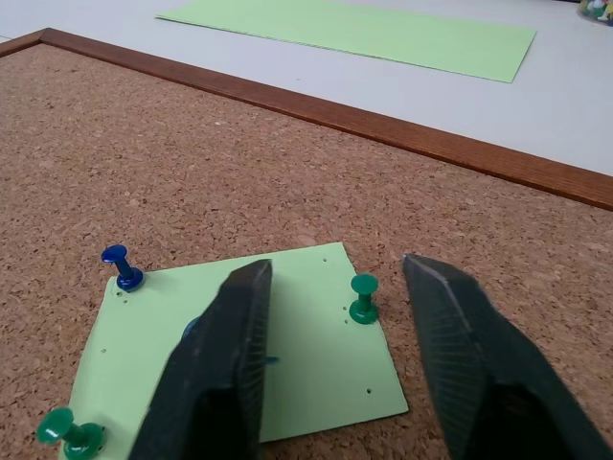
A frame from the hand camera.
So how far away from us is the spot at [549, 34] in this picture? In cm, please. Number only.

27.7

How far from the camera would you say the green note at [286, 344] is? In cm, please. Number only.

9.8

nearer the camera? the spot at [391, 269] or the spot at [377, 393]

spot at [377, 393]

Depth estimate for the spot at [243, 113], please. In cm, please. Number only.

18.2

